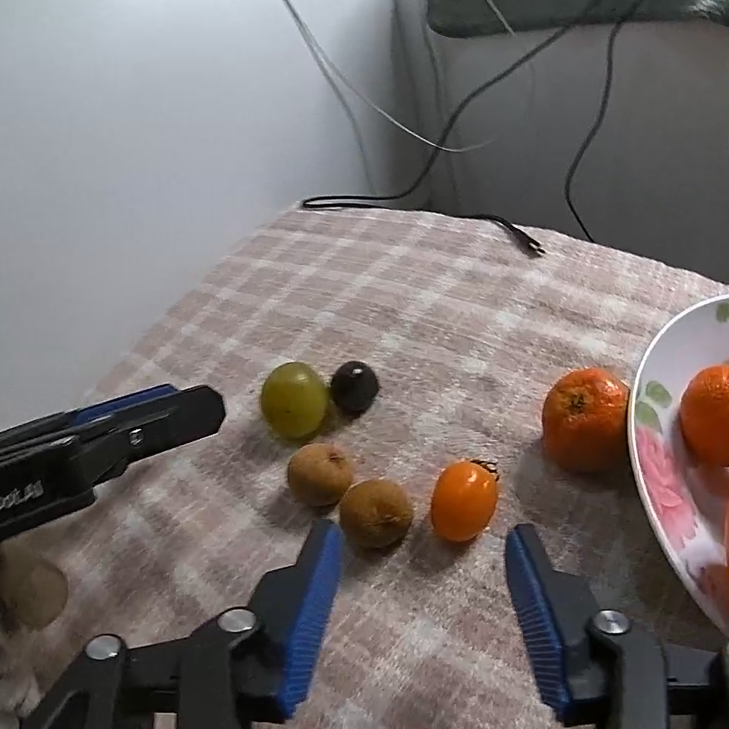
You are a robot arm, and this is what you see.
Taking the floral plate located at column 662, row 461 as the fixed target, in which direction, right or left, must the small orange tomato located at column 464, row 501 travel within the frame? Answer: right
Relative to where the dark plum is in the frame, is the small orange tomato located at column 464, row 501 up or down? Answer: down
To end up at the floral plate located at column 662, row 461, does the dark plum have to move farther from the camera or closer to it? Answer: closer
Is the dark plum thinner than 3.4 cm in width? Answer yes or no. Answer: yes
